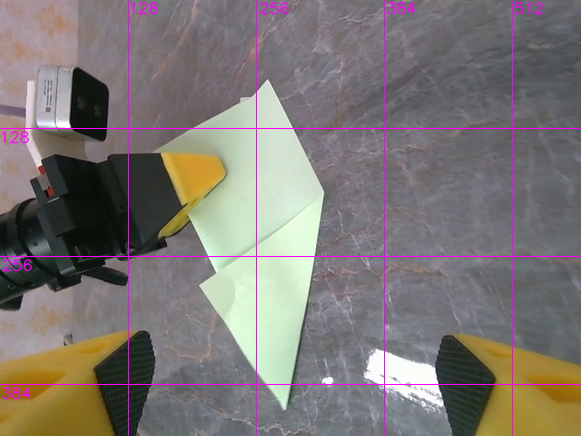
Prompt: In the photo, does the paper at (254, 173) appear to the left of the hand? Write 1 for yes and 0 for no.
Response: 1

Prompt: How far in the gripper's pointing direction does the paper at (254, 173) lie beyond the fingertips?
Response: about 155 mm

